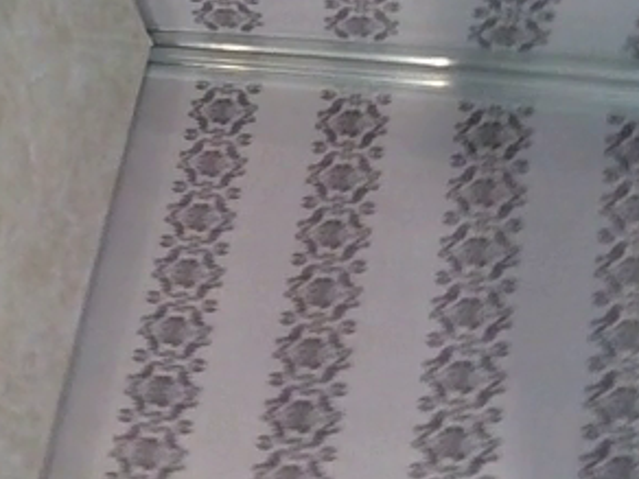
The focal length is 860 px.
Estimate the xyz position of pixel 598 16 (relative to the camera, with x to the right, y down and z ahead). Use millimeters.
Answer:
(237, -193, 814)

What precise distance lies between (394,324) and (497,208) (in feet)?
0.484

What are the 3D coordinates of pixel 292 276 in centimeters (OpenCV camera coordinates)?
(-2.8, 3.6, 83.5)

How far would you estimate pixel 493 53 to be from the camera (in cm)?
87.5

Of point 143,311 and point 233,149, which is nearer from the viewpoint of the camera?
point 143,311

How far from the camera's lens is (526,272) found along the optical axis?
2.717ft

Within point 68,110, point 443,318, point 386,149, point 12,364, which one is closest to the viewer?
point 12,364

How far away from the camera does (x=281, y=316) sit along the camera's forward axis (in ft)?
2.695

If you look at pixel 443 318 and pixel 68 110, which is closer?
pixel 68 110

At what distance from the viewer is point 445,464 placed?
2.518ft

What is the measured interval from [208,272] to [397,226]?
185 mm

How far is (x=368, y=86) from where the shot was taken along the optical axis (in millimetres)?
903

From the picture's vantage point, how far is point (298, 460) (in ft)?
2.530

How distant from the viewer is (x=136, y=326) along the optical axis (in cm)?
82.1

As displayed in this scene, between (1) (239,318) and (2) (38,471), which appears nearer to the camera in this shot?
(2) (38,471)

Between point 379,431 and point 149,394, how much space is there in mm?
213

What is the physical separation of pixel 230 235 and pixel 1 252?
307 millimetres

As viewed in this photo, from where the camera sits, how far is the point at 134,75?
2.690 feet

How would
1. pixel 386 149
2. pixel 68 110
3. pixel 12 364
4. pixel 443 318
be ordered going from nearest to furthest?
pixel 12 364 → pixel 68 110 → pixel 443 318 → pixel 386 149

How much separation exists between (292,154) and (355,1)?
0.515ft

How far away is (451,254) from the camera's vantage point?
837 millimetres

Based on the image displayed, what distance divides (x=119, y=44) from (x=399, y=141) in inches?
11.44

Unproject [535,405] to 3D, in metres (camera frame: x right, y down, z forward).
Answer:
(0.183, 0.144, 0.784)
